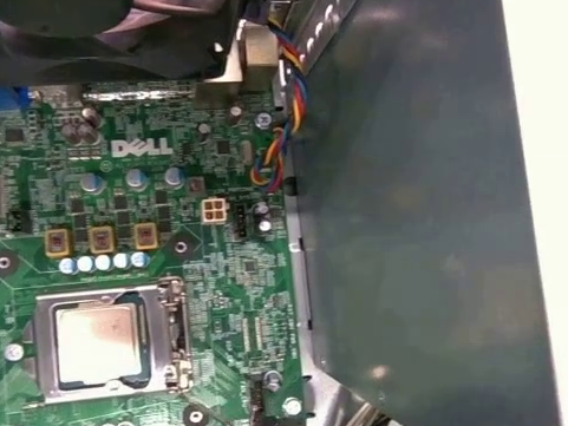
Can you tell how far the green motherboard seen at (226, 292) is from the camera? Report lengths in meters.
0.210
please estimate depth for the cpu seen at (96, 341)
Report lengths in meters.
0.188
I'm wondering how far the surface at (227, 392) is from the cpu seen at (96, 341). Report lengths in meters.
0.062
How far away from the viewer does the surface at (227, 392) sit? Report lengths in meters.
0.204
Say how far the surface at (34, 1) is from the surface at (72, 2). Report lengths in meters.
0.009
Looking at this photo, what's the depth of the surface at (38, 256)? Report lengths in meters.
0.193
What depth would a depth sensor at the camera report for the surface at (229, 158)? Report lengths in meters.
0.218
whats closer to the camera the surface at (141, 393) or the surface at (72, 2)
surface at (72, 2)
